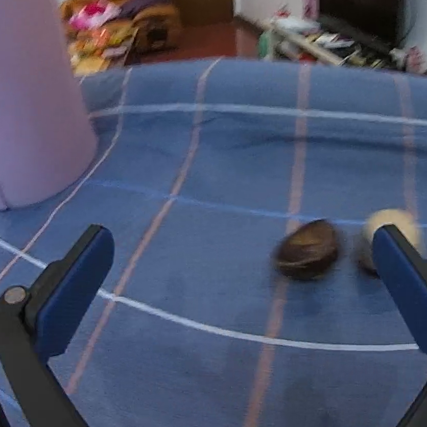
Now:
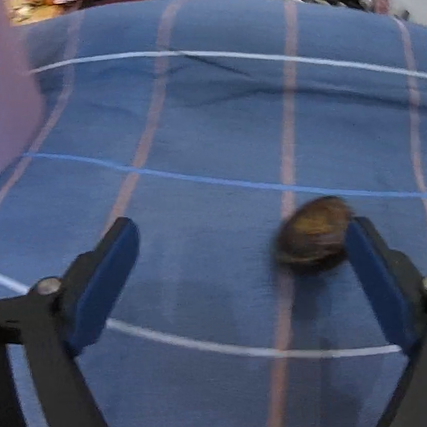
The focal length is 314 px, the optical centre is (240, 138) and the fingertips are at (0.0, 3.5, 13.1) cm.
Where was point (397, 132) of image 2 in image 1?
[394, 172]
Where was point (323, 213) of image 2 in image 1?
[313, 230]
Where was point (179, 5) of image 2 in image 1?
[214, 67]
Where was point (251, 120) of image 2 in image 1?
[267, 162]
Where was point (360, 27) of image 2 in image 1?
[365, 83]
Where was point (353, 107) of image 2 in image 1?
[355, 151]
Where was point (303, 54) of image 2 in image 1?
[313, 107]
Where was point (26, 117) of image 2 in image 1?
[83, 150]
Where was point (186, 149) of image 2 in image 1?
[213, 183]
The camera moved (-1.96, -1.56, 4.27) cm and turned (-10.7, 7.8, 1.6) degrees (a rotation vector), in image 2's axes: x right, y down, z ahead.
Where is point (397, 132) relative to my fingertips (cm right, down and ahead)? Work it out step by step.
Match in image 1: (394, 172)
Lens distortion: significant, but it mostly cancels in the depth
Without the rotation = (394, 172) rotated by (10.7, -7.8, -1.6) degrees = (344, 109)
Shift in x = 344 - 397 = -53 px
Pixels from centre = 344 - 240 = 104 px
Depth = (focal length * move right - pixels from centre * move ahead) / shift = (314 * (-1.96) - 104 * 4.27) / (-53) = (-615.44 - 444.08) / (-53) = -1059.52 / (-53) = 20.0 cm
Right of the camera ~ 11.0 cm
Down from the camera ~ -0.5 cm
From the fingertips = (right, down, depth) - fingertips = (11.0, -0.5, 20.0) - (0.0, 3.5, 13.1) = (11.0, -4.0, 6.9) cm
Is that point where the fingertips would close? no
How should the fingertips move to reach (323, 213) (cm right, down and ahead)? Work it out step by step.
Match in image 1: (313, 230)
Lens distortion: small
Without the rotation = (313, 230) rotated by (10.7, -7.8, -1.6) degrees = (269, 166)
Shift in x = 269 - 323 = -54 px
Pixels from centre = 269 - 240 = 29 px
Depth = (focal length * move right - pixels from centre * move ahead) / shift = (314 * (-1.96) - 29 * 4.27) / (-54) = (-615.44 - 123.83) / (-54) = -739.27 / (-54) = 13.7 cm
Right of the camera ~ 3.8 cm
Down from the camera ~ 3.4 cm
From the fingertips = (right, down, depth) - fingertips = (3.8, 3.4, 13.7) - (0.0, 3.5, 13.1) = (3.8, -0.1, 0.6) cm
Is that point where the fingertips would close? maybe
